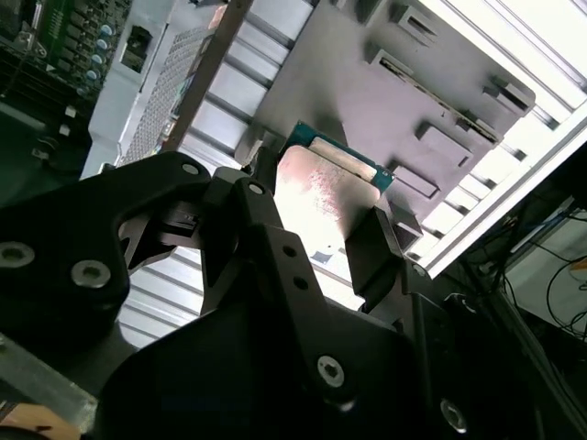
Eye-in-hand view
If I drew a straight line from the cpu at [329, 183] to point [368, 93], how long would it be?
Just about 8.7 in.

Which sits closer to the camera, point [464, 187] or point [479, 313], in this frame?
Looks like point [479, 313].

Find the distance between point [464, 187] and point [479, 313].
Roughly 12.5 in in a straight line.

How far into the scene is the cpu at [329, 183], counting from the camera?
Maybe 5.8 in.

delta depth point [185, 54] vs point [343, 322]?
6.0 in behind.

